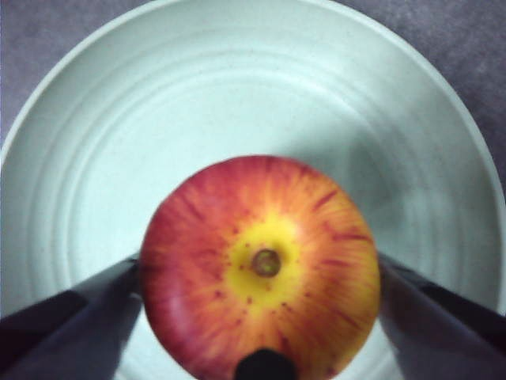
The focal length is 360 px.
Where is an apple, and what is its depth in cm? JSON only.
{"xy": [258, 259], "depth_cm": 8.9}
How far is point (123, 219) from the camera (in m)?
0.156
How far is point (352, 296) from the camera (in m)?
0.087
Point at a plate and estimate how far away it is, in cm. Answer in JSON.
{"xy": [183, 86], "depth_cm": 15.4}
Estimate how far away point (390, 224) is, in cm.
14.7
